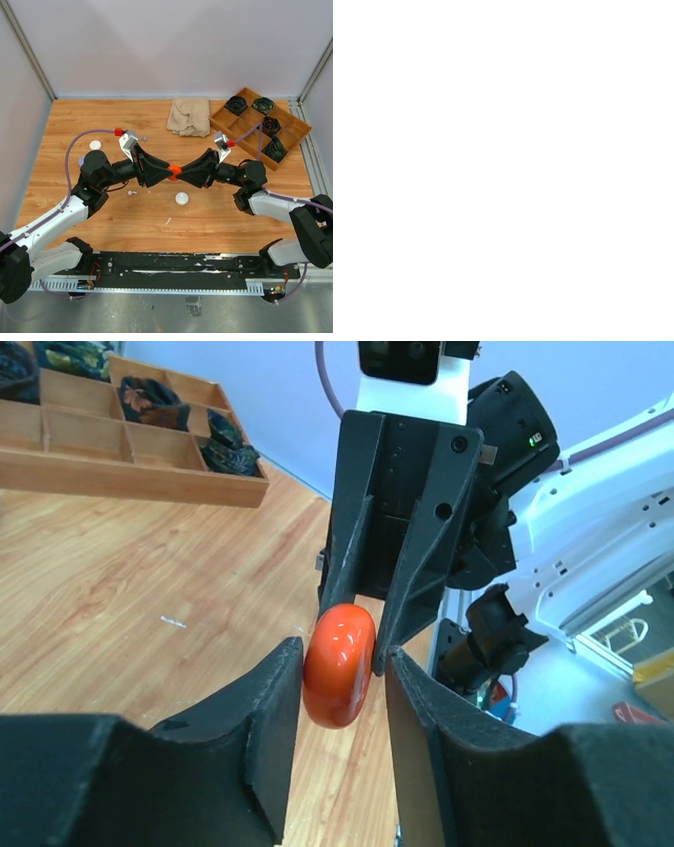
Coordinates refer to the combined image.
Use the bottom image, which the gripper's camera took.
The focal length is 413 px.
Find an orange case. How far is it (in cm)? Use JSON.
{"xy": [339, 664], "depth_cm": 14.3}
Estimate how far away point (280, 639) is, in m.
0.476
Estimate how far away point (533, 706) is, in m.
0.622
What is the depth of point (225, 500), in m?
0.571
